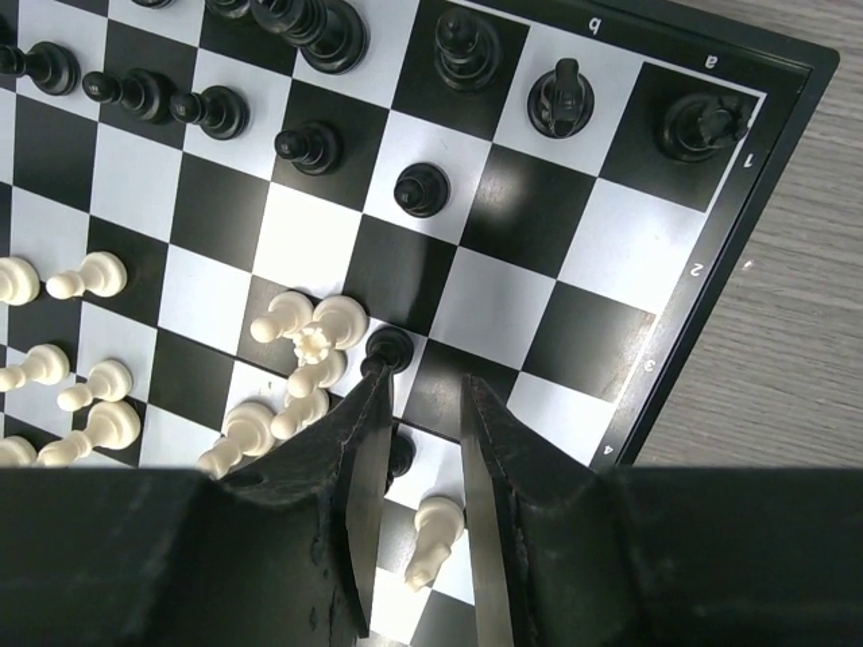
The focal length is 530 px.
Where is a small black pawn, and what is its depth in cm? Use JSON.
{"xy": [49, 64], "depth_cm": 16.1}
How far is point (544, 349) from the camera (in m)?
0.165
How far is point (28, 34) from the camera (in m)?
0.168
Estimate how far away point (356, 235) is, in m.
0.166
